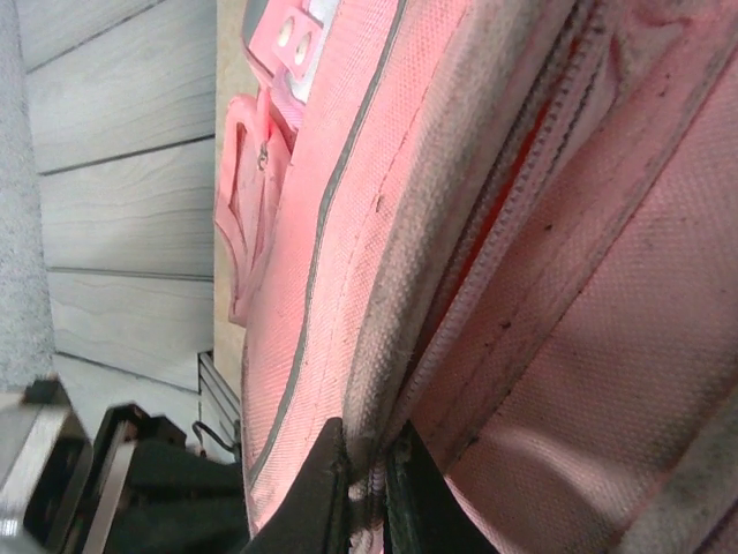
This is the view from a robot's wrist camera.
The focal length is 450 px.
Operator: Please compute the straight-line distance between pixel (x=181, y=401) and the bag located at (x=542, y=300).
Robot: 79.4 cm
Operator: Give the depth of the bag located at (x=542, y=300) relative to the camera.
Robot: 9.1 cm
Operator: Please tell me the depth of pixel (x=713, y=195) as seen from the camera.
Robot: 7.7 cm
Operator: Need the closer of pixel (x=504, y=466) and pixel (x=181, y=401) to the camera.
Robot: pixel (x=504, y=466)
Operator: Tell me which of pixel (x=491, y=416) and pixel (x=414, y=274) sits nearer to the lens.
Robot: pixel (x=414, y=274)
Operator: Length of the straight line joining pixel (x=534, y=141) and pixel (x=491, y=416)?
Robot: 5.8 cm
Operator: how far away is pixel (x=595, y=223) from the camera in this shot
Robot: 8.5 cm
